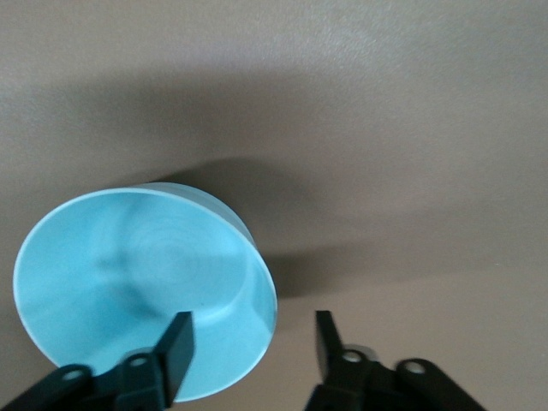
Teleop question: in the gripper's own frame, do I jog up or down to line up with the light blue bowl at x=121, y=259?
up
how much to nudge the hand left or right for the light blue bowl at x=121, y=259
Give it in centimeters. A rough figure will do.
left by 8
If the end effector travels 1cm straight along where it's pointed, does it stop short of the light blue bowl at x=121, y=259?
Yes.
